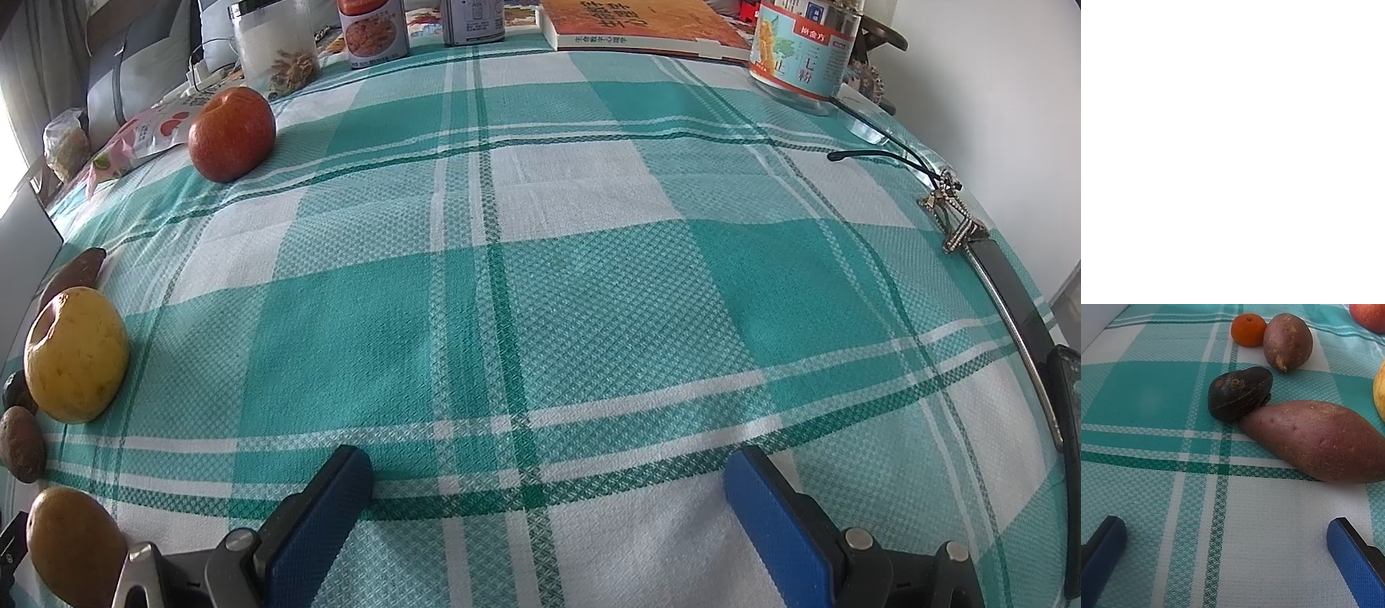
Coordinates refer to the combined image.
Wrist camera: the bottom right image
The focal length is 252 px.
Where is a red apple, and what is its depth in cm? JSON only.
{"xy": [1374, 308], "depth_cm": 21.8}
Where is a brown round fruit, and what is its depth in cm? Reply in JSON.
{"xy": [1288, 341], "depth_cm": 15.8}
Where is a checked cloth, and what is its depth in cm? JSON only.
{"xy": [1147, 393], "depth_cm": 16.9}
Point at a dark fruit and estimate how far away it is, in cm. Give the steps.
Location: (1239, 393)
Edges: (1208, 411), (1270, 371)
Apparent size = sqrt((1270 - 1208)^2 + (411 - 371)^2) = 74 px
Physical size: about 4.3 cm
Distance = focal length * physical size / apparent size = 252 * 4.3 / 74 = 14.6 cm
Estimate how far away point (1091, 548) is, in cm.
8.0
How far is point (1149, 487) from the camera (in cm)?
12.5
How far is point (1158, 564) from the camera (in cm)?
10.2
